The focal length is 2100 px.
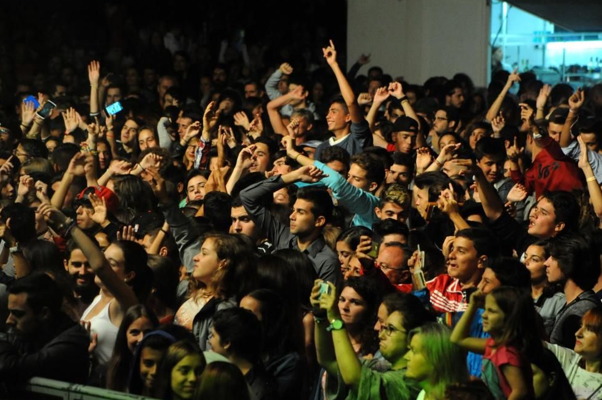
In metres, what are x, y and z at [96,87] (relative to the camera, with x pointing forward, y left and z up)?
(22.42, 2.19, 1.20)

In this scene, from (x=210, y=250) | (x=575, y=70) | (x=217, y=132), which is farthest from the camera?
(x=575, y=70)

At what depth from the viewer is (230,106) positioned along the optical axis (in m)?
23.4

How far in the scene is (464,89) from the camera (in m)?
26.6

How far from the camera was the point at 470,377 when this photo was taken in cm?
892

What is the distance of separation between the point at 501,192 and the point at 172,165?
2902 millimetres

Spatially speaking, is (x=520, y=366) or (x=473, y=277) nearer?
(x=520, y=366)

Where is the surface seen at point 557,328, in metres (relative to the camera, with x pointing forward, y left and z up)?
(10.77, -1.32, -0.66)

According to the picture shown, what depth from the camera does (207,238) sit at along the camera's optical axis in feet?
36.2

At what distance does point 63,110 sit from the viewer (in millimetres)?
23204

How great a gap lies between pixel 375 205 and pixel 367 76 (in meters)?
15.3

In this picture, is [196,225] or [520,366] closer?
[520,366]

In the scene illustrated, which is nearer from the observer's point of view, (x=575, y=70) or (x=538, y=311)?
(x=538, y=311)

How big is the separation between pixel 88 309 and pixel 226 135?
6.94 meters

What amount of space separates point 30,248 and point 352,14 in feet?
66.6

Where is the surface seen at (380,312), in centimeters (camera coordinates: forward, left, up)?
(925, -35, -50)

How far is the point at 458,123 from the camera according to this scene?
22374mm

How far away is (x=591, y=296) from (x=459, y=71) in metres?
19.7

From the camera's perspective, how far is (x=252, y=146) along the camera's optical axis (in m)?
15.8

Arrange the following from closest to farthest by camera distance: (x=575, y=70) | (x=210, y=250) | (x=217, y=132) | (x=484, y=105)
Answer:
(x=210, y=250)
(x=217, y=132)
(x=484, y=105)
(x=575, y=70)

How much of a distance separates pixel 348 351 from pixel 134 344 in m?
1.27

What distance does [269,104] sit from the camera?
20.7 m

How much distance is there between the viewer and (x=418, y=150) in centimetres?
1705
